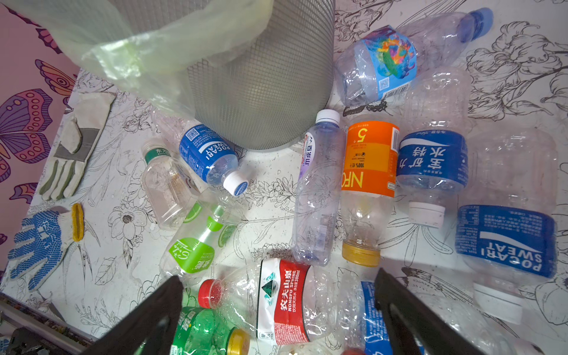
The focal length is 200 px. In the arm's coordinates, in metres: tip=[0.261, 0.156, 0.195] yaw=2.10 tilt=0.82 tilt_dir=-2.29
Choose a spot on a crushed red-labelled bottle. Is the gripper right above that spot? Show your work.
Crushed red-labelled bottle: pixel (275, 297)
Where the gripper would land: (320, 261)
Gap right in the image ~ -0.056 m
Gap up in the image ~ -0.040 m
Image right, in the arm's axes = (cos(yaw), sin(yaw)) = (cos(2.10), sin(2.10)) = (-0.505, 0.863)
Image up, in the arm's axes = (-sin(yaw), cos(yaw)) = (-0.863, -0.505)
Move = gap right * image right + gap up * image up = -0.056 * (-0.505, 0.863) + (-0.040) * (-0.863, -0.505) = (0.063, -0.028) m
Goal = tip + move = (0.261, 0.156) + (0.063, -0.028) = (0.324, 0.128) m
Distance to move = sqrt(0.063**2 + (-0.028)**2) = 0.069 m
Lined up (within 0.02 m)? 0.069 >= 0.02, so no
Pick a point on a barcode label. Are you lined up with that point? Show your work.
Barcode label: pixel (395, 142)
Where the gripper would land: (320, 261)
Gap right in the image ~ 0.090 m
Gap up in the image ~ 0.121 m
Image right, in the arm's axes = (cos(yaw), sin(yaw)) = (cos(2.10), sin(2.10)) = (-0.505, 0.863)
Image up, in the arm's axes = (-sin(yaw), cos(yaw)) = (-0.863, -0.505)
Move = gap right * image right + gap up * image up = 0.090 * (-0.505, 0.863) + 0.121 * (-0.863, -0.505) = (-0.150, 0.017) m
Goal = tip + move = (0.261, 0.156) + (-0.150, 0.017) = (0.111, 0.173) m
Distance to move = sqrt((-0.150)**2 + 0.017**2) = 0.151 m
Lined up (within 0.02 m)? 0.151 >= 0.02, so no
